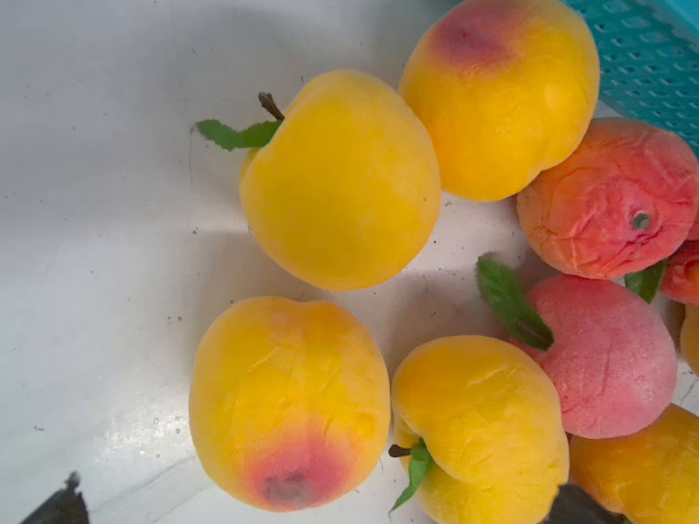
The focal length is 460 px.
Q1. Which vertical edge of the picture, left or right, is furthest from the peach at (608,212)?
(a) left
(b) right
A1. (a)

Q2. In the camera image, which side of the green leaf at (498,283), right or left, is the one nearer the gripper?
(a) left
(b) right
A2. (a)

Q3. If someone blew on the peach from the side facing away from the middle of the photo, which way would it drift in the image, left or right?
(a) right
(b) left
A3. (b)

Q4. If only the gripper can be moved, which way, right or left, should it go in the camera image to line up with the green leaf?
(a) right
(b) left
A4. (a)

